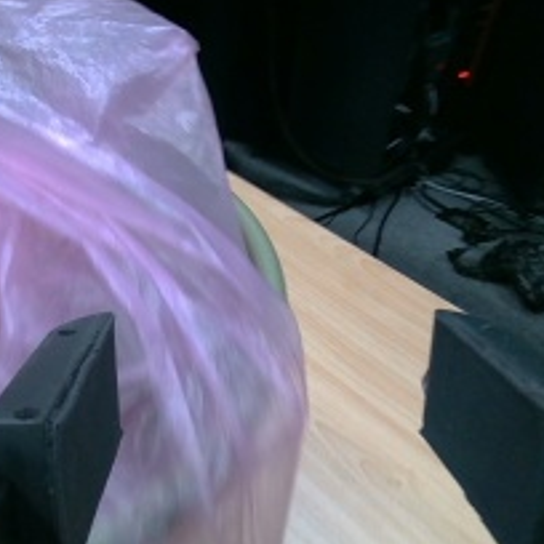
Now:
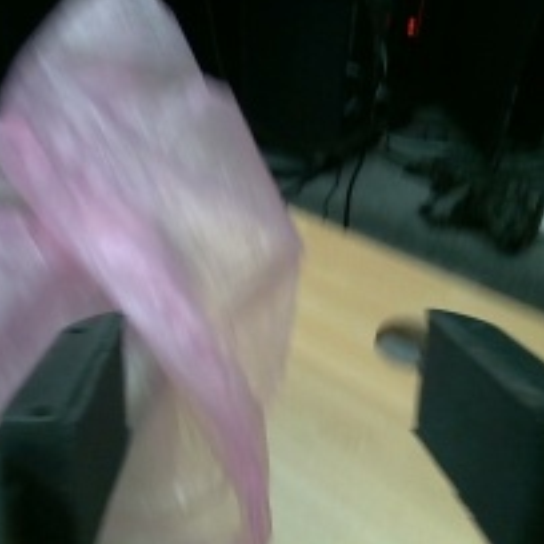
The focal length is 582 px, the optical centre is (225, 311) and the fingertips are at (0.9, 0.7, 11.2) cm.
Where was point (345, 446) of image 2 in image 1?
[387, 487]
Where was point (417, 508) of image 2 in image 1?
out of view
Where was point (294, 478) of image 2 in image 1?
[332, 510]
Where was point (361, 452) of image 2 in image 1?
[403, 494]
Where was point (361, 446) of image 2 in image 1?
[403, 489]
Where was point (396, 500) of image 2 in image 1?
out of view
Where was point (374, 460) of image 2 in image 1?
[416, 503]
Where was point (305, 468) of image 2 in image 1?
[343, 501]
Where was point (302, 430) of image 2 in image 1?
[341, 462]
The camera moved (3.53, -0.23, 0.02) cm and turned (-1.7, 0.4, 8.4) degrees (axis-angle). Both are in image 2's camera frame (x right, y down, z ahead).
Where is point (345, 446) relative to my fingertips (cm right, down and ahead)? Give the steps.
Same point in image 1: (387, 487)
Lens distortion: small
With the camera's turn undone = (387, 487) rotated by (1.7, -0.4, -8.4) degrees = (404, 443)
Shift in x = 404 − 345 = 59 px
Pixels from centre = 404 − 225 = 179 px
Depth = (focal length × move right − pixels from centre × move ahead) / shift = (582 × 3.53 − 179 × 0.02) / 59 = (2054.46 − 3.58) / 59 = 2050.88 / 59 = 34.8 cm
Right of the camera = (x − centre x) × depth / focal length = (345 − 225) × 34.8 / 582 = 7.2 cm
Down from the camera = (y − centre y) × depth / focal length = (446 − 311) × 34.8 / 582 = 8.1 cm
Offset = (right, down, depth) − fingertips = (7.2, 8.1, 34.8) − (0.9, 0.7, 11.2) = (6.3, 7.4, 23.6) cm
Is that point where the fingertips would close? no
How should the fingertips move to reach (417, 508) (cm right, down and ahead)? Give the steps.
Same point in image 1: out of view, so can't triangulate
Depth by eye ≈ 32.3 cm
Right of the camera = (x − centre x) × depth / focal length = (417 − 225) × 32.3 / 582 = 10.7 cm
Down from the camera = (y − centre y) × depth / focal length = (508 − 311) × 32.3 / 582 = 10.9 cm
Offset = (right, down, depth) − fingertips = (10.7, 10.9, 32.3) − (0.9, 0.7, 11.2) = (9.8, 10.2, 21.1) cm
Is that point where the fingertips would close? no
